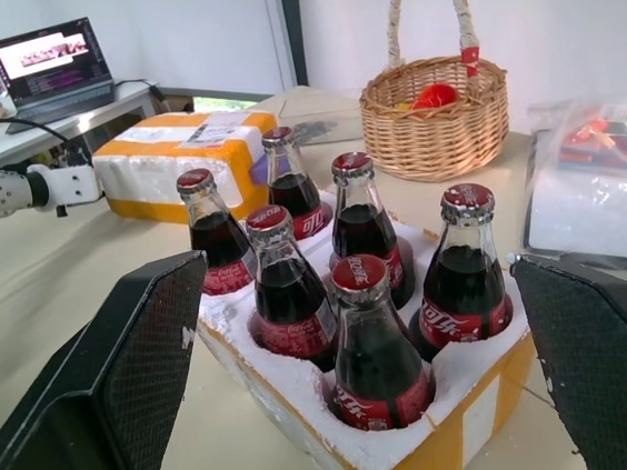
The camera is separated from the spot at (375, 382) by 210 millimetres.
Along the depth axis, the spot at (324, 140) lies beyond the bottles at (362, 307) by 520 millimetres.
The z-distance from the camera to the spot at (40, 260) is 585 millimetres.
